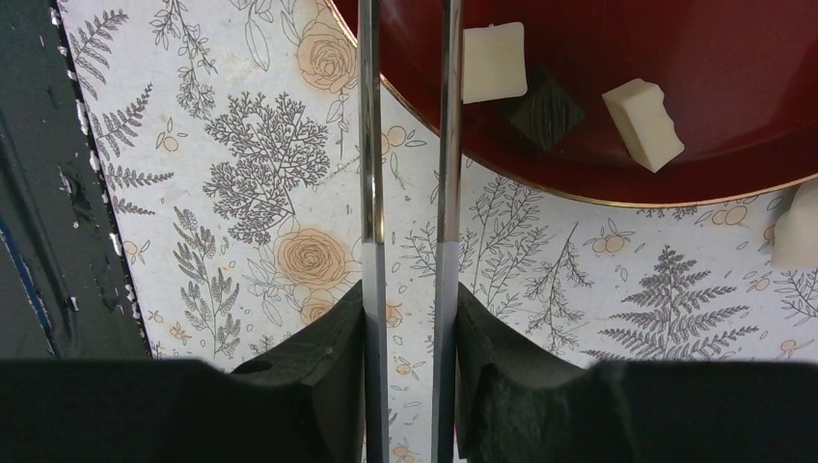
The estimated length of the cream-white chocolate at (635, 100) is 3.7 cm.
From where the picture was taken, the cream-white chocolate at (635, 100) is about 16.2 cm away.
